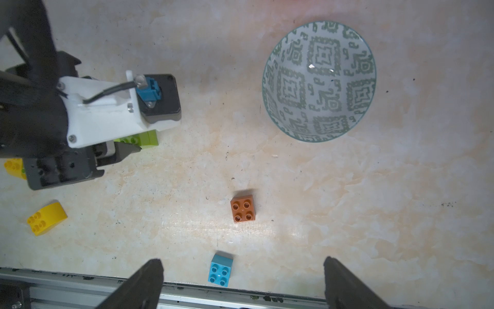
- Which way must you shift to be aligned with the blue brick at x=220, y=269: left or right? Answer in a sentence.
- Measured against the claw, the blue brick at x=220, y=269 lies left.
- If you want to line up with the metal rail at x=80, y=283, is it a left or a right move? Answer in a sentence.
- The metal rail at x=80, y=283 lies to the gripper's left.
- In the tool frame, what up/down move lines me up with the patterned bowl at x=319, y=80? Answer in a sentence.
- In the tool frame, the vertical correction needed to align with the patterned bowl at x=319, y=80 is 0.078 m up.
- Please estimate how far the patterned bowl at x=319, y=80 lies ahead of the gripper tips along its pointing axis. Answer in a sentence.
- The forward distance from the fingertips along the tool axis to the patterned bowl at x=319, y=80 is 0.174 m.
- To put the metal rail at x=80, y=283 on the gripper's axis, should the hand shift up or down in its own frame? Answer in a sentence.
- To aim directly at the metal rail at x=80, y=283, the end effector must shift, in its own frame, down.
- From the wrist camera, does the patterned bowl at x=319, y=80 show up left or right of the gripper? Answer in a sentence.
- Relative to the end effector, the patterned bowl at x=319, y=80 falls on the right.
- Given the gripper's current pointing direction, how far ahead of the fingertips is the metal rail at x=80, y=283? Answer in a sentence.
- In the pointing direction, the distance still to close between the jaws and the metal rail at x=80, y=283 is 0.130 m.
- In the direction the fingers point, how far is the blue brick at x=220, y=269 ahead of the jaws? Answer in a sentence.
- Moving straight along its axis, the tool tip reaches the level of the blue brick at x=220, y=269 after 0.104 m.
